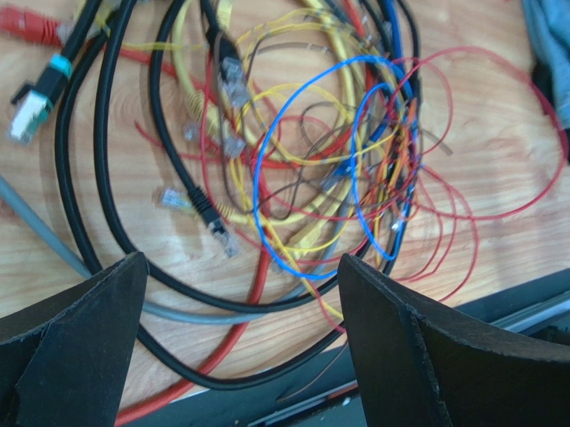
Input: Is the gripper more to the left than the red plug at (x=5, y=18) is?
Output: no
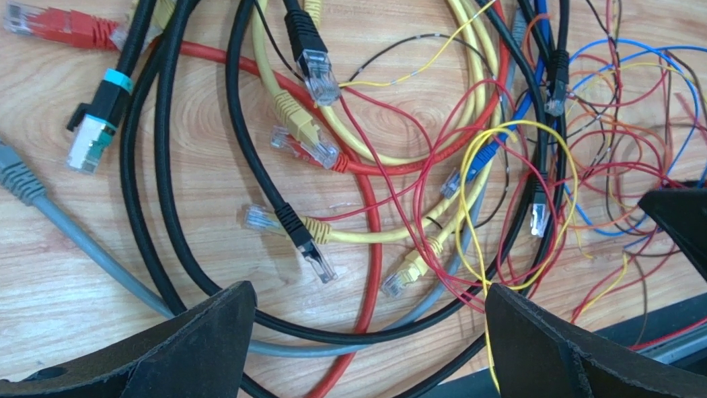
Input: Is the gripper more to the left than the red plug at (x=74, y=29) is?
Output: no
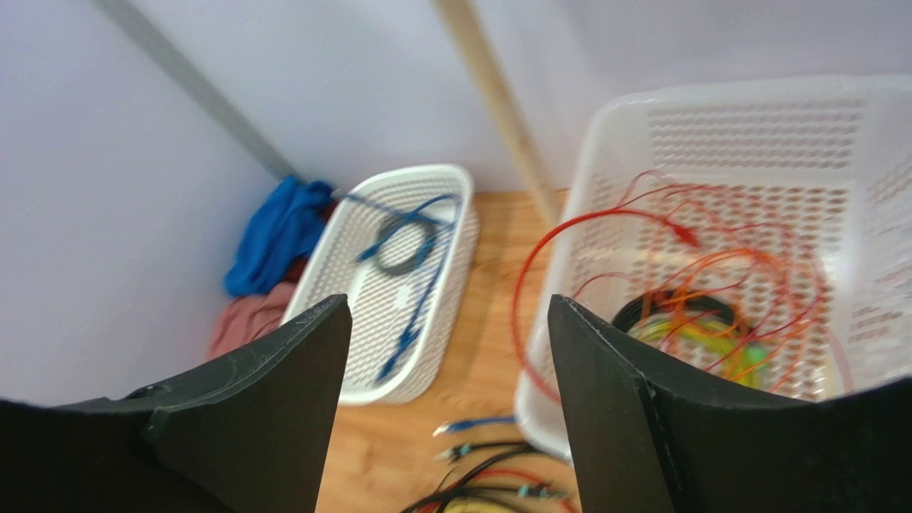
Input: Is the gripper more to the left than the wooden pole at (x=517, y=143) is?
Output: yes
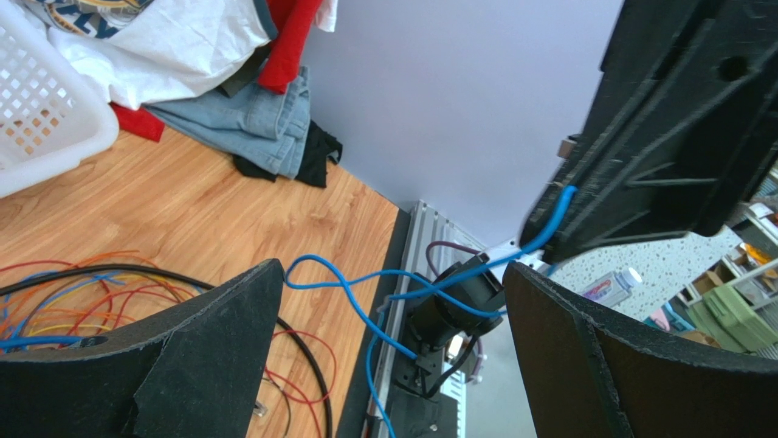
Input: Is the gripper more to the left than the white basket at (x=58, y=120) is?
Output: no
